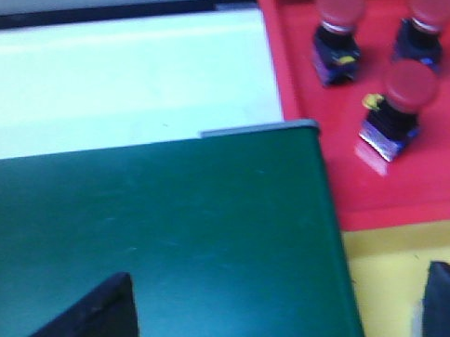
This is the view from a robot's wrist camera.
Q: If the camera had to face the red button at pixel (x=412, y=84) squarely, which way would it rotate, right or left?
A: right
Q: Counting pixel columns from the left edge, does the red button at pixel (x=412, y=84) come before the middle column?
A: no
